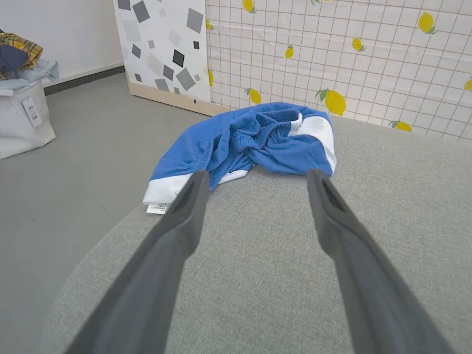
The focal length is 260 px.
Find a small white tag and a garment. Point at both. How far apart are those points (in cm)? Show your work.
Small white tag: pixel (29, 105), depth ≈ 96.3 cm
Garment: pixel (273, 135), depth ≈ 33.9 cm
Difference across the image ≈ 88.6 cm
Depth difference = 96.3 - 33.9 = 62.4 cm
Distance = √(difference across the image² + depth difference²) = √(88.6² + 62.4²) = 108.4 cm
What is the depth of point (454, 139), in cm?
82.7
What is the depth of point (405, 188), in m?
0.304
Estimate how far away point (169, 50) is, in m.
1.183
